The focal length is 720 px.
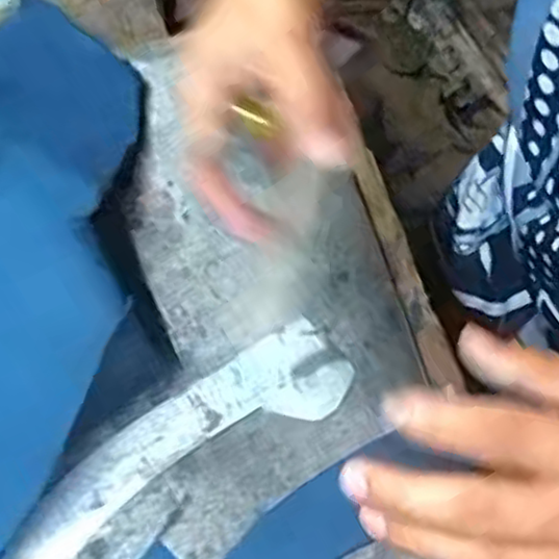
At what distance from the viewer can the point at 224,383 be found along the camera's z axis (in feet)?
1.399

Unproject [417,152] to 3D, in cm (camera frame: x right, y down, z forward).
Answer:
(31.7, -29.5, 165.1)

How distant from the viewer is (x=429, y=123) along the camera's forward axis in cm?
166.5

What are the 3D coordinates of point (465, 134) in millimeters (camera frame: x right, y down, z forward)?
(428, -336, 1652)

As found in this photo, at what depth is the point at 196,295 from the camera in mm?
449

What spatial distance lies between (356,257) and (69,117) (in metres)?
0.216

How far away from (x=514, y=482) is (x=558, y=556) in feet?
0.090

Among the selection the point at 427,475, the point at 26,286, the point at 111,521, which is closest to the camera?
the point at 427,475

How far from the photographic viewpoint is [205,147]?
324 millimetres

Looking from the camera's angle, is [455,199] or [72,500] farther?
[455,199]

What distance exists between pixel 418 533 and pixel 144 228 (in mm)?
272

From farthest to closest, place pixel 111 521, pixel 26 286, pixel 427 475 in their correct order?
1. pixel 26 286
2. pixel 111 521
3. pixel 427 475

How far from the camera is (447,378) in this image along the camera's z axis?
44.0 centimetres

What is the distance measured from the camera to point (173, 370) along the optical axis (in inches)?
16.85

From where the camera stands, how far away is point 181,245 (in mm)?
463

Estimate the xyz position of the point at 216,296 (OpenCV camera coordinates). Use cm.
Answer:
(-3.9, 0.9, 44.9)

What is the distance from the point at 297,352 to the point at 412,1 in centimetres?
138.5

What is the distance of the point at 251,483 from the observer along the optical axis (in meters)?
0.408

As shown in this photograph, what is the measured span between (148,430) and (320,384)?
0.101 metres

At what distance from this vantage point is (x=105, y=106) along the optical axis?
0.492 metres

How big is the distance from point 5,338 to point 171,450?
15.6cm

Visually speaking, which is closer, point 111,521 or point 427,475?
point 427,475

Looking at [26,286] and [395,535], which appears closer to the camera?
[395,535]
